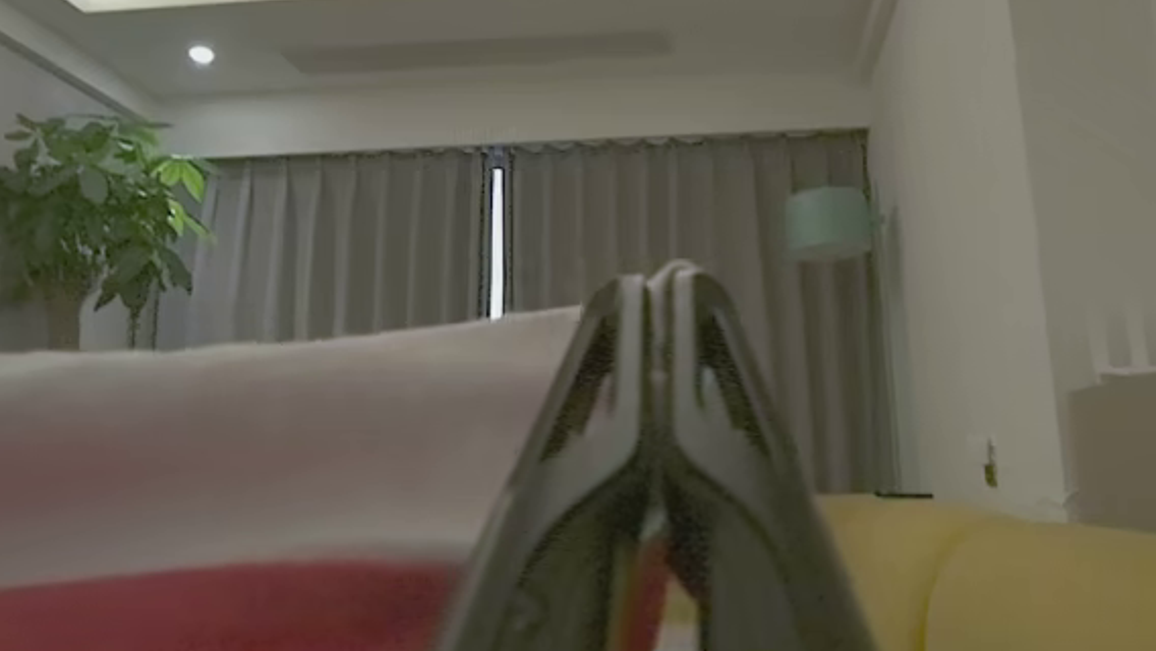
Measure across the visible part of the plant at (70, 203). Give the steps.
True size ≈ 63.8 cm
Edges: (39, 297), (101, 114)
Apparent size = sqrt((101 - 39)^2 + (297 - 114)^2) = 193 px
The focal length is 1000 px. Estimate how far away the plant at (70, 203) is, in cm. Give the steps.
Depth = focal length * true size / apparent size = 1000 * 63.8 / 193 = 330.6 cm
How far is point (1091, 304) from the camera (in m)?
1.853
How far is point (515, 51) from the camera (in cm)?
396.9
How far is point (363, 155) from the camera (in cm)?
410.0
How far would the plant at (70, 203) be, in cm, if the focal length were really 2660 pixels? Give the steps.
Depth = focal length * true size / apparent size = 2660 * 63.8 / 193 = 879.3 cm
